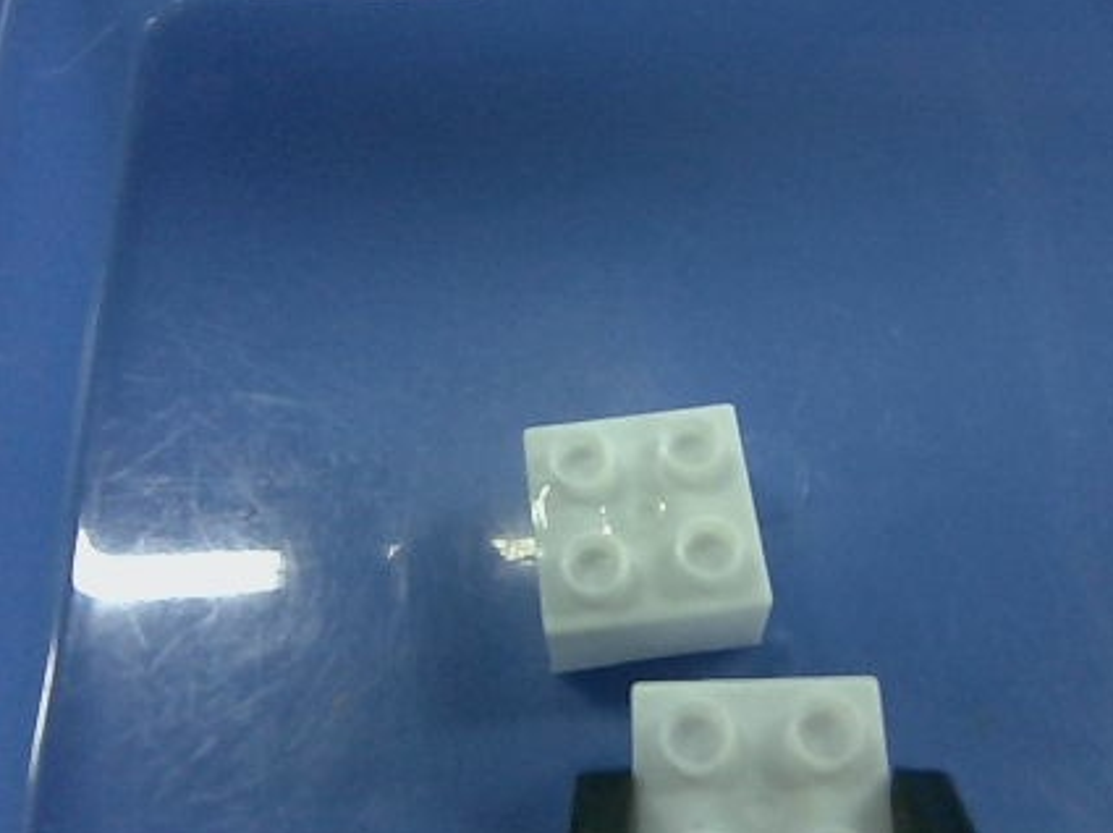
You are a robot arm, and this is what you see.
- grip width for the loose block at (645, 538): 1.2 inches.
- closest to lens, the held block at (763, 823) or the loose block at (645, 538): The held block.
